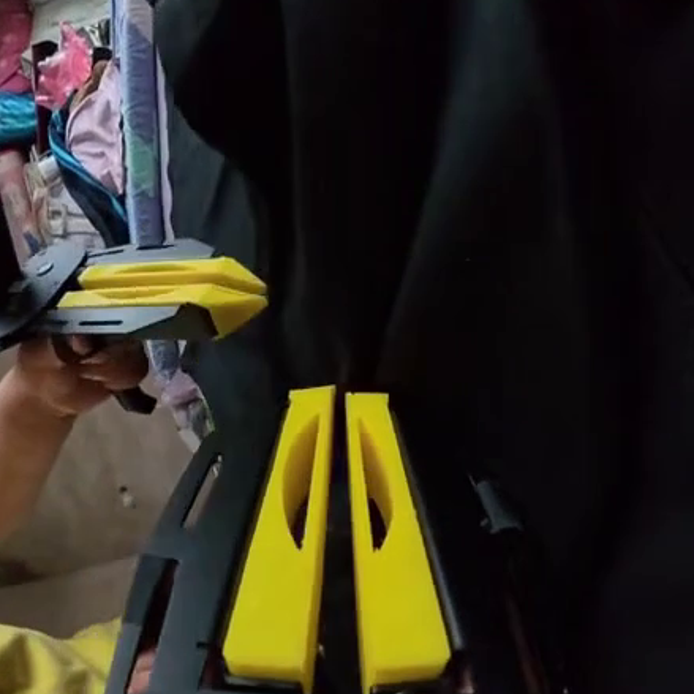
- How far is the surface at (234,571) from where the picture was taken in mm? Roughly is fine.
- That's 68mm.
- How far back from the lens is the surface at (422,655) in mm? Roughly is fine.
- Looks like 55mm.
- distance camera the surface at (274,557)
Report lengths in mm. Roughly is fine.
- It's about 70mm away.
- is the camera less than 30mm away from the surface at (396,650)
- No
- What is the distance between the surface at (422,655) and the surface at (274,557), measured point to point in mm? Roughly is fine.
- ~30mm
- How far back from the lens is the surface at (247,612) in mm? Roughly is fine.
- Estimated at 60mm.
